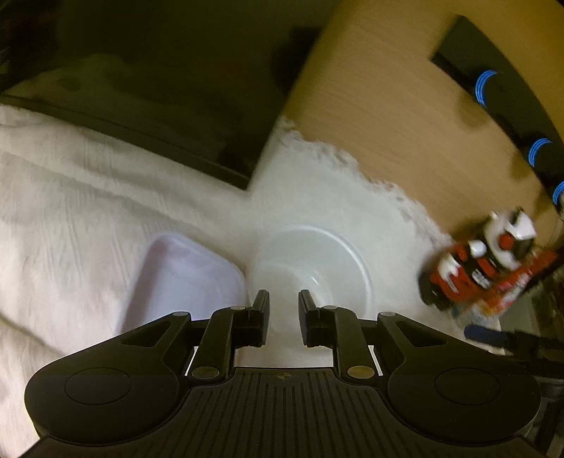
Measure the straight-line distance from the dark box at (148, 92) to the plate at (183, 278). Reply in plain English.
=> The distance of the dark box at (148, 92) from the plate at (183, 278) is about 18.4 cm.
Measure the straight-line distance from the spot at (272, 314) to the spot at (197, 314). Reply in plain English.
=> The distance of the spot at (272, 314) from the spot at (197, 314) is about 9.0 cm.
Measure the straight-line distance from the spot at (280, 99) to the spot at (473, 390). Reply in plain English.
=> The distance of the spot at (280, 99) from the spot at (473, 390) is about 22.0 cm.
Measure the straight-line distance from the spot at (350, 286) to the spot at (321, 282). Reply in plain English.
=> The distance of the spot at (350, 286) from the spot at (321, 282) is about 4.5 cm.
Depth-wise, which is further back, the dark box at (148, 92) or the spot at (321, 282)? Reply in plain English.
=> When the dark box at (148, 92) and the spot at (321, 282) are compared by camera distance, the farther is the spot at (321, 282).
Looking at this photo, is the plate at (183, 278) farther from the camera than the spot at (280, 99)? True or false?
=> true
Is the spot at (350, 286) or is the spot at (472, 202) the farther one from the camera? Reply in plain English.
=> Of the spot at (350, 286) and the spot at (472, 202), the camera is farther from the spot at (472, 202).
